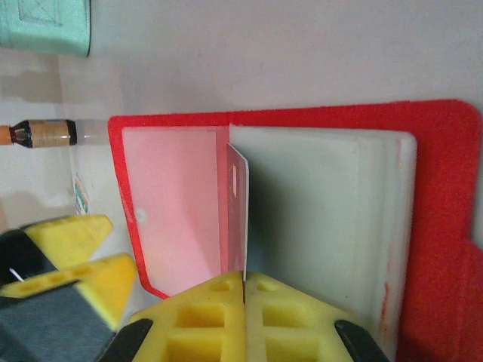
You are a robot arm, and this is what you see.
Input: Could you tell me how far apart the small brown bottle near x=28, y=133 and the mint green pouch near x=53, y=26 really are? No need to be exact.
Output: That's roughly 0.20 m.
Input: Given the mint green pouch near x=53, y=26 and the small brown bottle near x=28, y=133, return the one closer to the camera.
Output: The mint green pouch.
